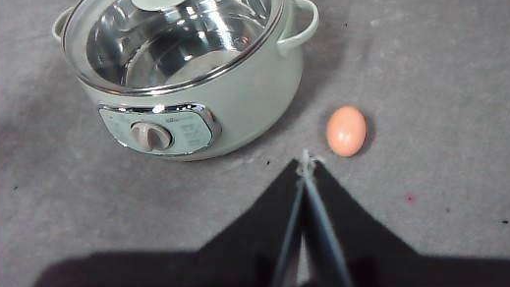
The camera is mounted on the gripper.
Which word, right or left, makes 'the knob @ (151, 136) is not to the ___ of the gripper' true from the camera's view? -> Right.
Which side of the knob, left or right as the camera sees it, would you poke so that it slides farther from the egg @ (346, 131)? -> Right.
